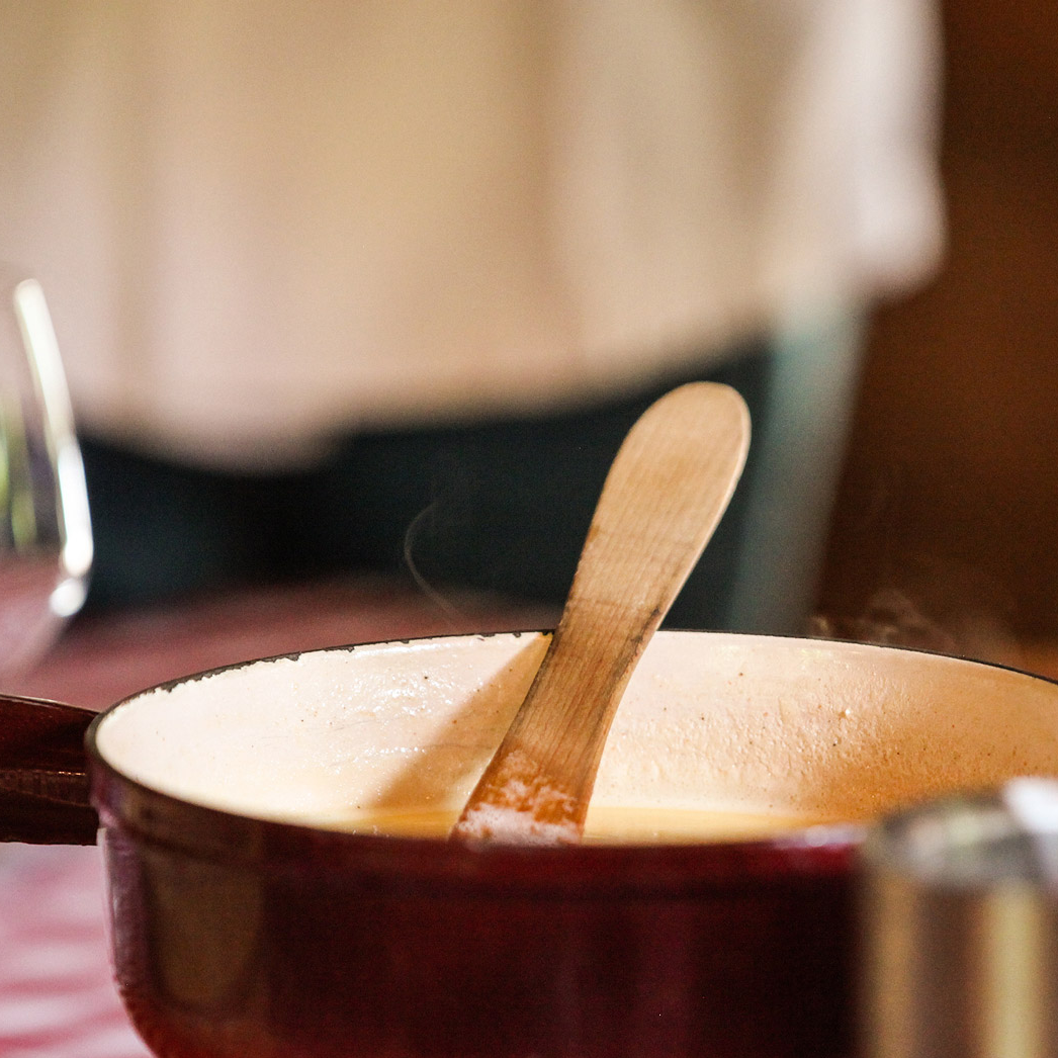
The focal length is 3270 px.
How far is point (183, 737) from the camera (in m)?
0.812
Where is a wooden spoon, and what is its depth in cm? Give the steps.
Location: (612, 612)
Edge pixels: (507, 838), (716, 383)
Size in pixels = √((716 − 507)² + (838 − 383)²) = 501 px
Real size ≈ 12.7 cm
Depth = focal length × real size / size in pixels = 3270 × 12.7 / 501 = 82.9 cm
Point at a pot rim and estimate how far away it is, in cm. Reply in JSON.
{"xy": [472, 855], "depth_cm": 68.5}
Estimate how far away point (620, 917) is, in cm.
69.3
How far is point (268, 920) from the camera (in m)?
0.708
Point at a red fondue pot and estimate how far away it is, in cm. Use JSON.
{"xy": [526, 935], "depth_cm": 69.2}
